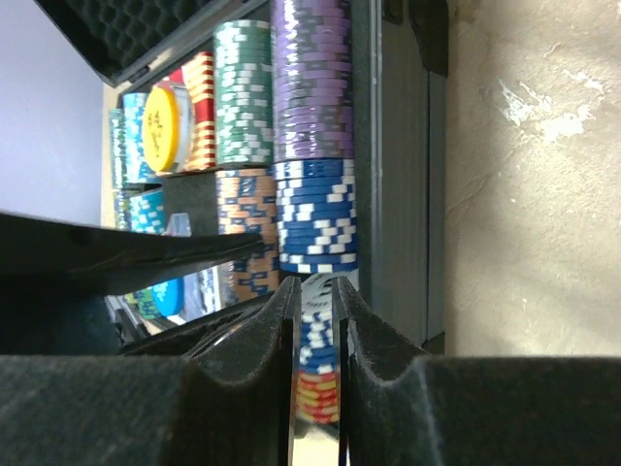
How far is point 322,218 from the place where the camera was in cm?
16.7

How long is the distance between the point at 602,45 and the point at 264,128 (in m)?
0.138

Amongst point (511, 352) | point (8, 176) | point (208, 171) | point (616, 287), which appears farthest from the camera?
point (8, 176)

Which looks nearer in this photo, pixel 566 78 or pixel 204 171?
pixel 566 78

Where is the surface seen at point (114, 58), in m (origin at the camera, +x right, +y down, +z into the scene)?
(-0.178, -0.159, 0.389)

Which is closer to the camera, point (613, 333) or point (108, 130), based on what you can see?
point (613, 333)

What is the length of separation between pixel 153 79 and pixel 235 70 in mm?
148

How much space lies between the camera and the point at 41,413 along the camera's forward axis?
33 millimetres

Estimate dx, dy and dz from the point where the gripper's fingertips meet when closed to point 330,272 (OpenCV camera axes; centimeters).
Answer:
(0.6, -0.2, 2.1)

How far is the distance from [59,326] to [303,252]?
0.095m

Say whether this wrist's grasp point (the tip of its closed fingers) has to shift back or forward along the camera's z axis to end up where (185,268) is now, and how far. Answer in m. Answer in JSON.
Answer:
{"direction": "forward", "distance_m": 0.028}

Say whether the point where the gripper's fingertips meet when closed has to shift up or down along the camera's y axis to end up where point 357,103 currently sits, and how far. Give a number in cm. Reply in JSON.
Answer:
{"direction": "up", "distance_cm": 6.8}

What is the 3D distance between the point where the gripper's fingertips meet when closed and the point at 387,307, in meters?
0.033

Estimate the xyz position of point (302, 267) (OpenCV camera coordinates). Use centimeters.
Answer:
(-0.3, 1.4, 17.2)

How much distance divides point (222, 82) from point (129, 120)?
0.154 m

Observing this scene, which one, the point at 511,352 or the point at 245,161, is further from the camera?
the point at 245,161

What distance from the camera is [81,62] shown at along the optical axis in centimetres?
63.0

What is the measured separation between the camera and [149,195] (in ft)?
1.071

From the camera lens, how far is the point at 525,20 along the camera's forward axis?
0.160m

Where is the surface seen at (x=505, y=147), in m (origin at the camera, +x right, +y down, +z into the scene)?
(0.079, -0.035, 0.170)

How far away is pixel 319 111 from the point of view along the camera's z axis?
16.3 centimetres

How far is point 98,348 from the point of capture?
175 millimetres

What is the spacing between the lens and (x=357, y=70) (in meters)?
0.162

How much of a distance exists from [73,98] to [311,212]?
24.64 inches

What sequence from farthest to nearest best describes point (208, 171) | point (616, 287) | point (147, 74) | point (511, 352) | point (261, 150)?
1. point (147, 74)
2. point (208, 171)
3. point (261, 150)
4. point (511, 352)
5. point (616, 287)

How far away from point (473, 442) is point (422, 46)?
6.47 inches

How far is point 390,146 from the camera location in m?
0.157
